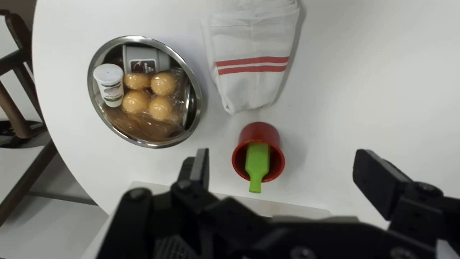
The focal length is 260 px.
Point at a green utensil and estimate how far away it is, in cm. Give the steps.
Position in the image: (257, 153)
Opposite edges: (245, 167), (268, 168)
Apparent span = √((268 - 245)² + (168 - 167)²) = 23 px
Actual span ≈ 4.0 cm
Depth = focal length × actual span / apparent span = 260 × 4.0 / 23 = 45.2 cm
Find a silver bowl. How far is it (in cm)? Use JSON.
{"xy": [192, 112], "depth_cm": 46.1}
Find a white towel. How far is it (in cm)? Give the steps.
Position in the image: (249, 31)
Opposite edges: (207, 57), (288, 57)
Apparent span = 288 - 207 = 81 px
Actual span ≈ 13.2 cm
Depth = focal length × actual span / apparent span = 260 × 13.2 / 81 = 42.4 cm
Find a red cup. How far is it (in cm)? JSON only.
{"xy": [259, 131], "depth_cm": 45.9}
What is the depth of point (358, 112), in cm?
45.8
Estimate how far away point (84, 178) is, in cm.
66.1
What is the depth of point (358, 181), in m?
0.155
